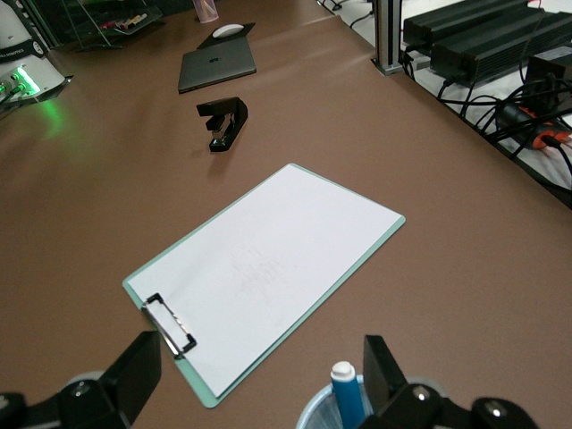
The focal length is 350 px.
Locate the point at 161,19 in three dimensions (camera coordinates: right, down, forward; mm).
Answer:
(-610, -948, 1648)

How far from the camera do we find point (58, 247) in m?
0.533

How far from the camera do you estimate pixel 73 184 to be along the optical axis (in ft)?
2.179

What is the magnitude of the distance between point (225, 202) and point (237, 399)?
0.293 meters

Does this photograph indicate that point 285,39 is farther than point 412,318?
Yes

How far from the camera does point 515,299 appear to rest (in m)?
0.335

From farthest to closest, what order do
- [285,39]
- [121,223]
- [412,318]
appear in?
[285,39]
[121,223]
[412,318]

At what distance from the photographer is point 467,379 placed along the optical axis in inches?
11.54

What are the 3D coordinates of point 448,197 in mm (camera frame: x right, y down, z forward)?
(209, -24, 450)

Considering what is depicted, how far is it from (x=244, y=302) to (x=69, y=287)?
0.848 feet

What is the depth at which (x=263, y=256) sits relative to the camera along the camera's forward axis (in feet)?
1.425

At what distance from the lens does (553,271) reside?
13.75 inches

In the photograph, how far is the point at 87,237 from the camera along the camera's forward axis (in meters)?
0.537

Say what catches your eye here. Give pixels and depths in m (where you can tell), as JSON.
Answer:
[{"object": "blue marker", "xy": [348, 398], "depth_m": 0.204}, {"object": "light blue mesh cup", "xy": [315, 419]}]

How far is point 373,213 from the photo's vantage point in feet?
1.489

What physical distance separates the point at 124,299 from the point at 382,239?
329 millimetres

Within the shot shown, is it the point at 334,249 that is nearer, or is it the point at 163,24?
the point at 334,249

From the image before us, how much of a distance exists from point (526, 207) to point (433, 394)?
402mm
